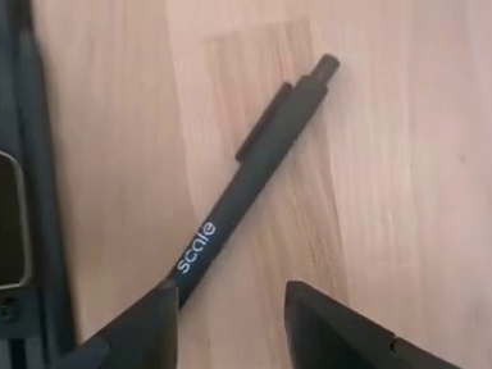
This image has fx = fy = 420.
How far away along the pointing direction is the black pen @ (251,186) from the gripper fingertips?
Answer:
Roughly 1.3 inches
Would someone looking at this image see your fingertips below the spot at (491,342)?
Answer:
No
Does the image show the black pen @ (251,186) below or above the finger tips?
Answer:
Above
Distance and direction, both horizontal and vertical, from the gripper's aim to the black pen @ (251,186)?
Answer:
Right by 0.3 inches; up by 0.8 inches
